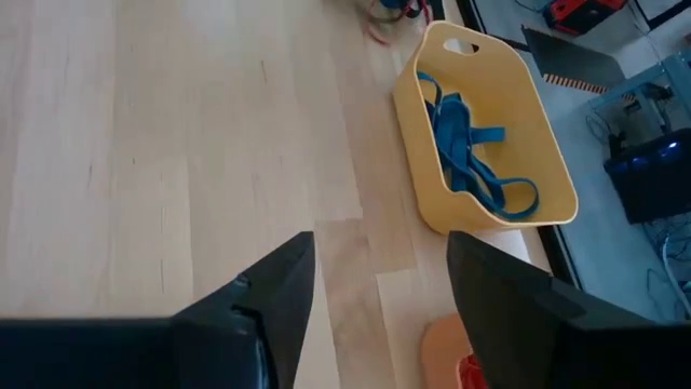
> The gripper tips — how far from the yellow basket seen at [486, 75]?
It measures 360mm.
